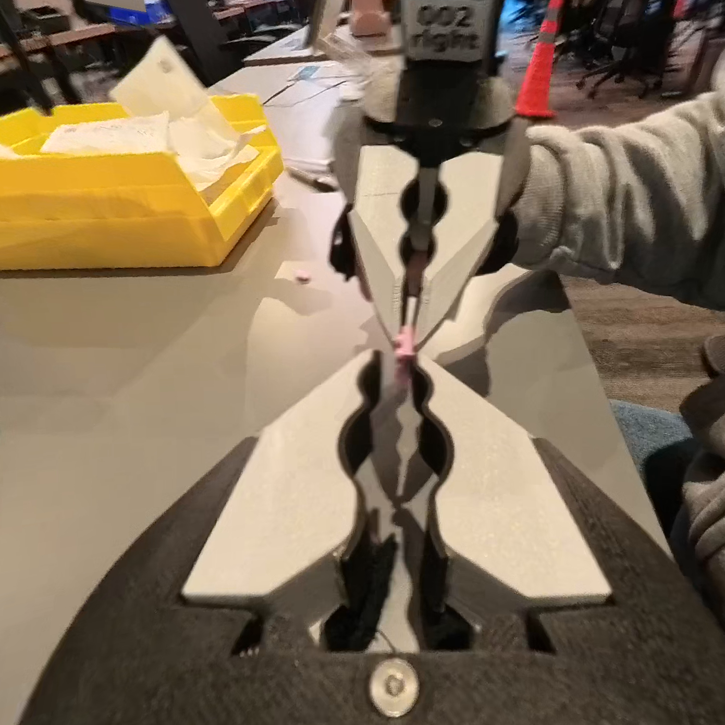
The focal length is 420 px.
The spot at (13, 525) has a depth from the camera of 0.23 m.
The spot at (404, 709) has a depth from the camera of 0.05 m.
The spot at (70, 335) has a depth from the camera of 0.36 m.
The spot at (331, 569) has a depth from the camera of 0.07 m.
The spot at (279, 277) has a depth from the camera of 0.40 m.
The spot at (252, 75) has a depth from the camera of 1.41 m.
